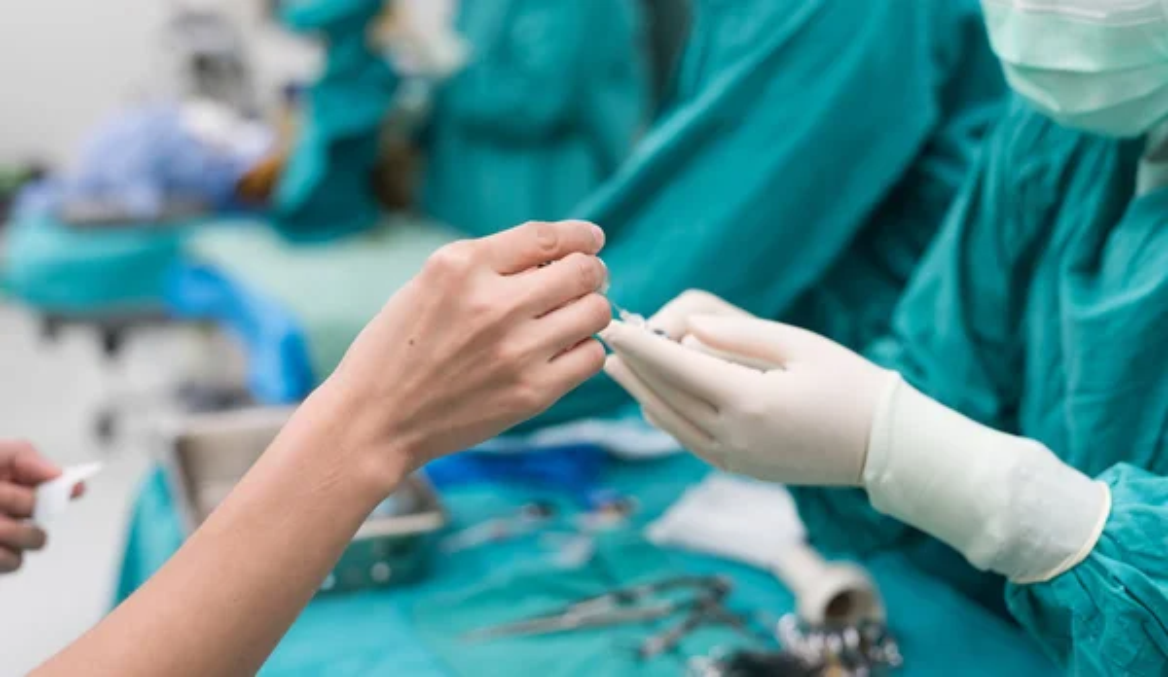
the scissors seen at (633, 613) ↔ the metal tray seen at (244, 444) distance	326 millimeters
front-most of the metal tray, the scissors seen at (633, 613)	the scissors
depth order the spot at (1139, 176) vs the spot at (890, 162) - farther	the spot at (890, 162)
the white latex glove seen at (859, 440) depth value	788 millimeters
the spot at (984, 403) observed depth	904 millimeters
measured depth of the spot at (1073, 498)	760 millimeters
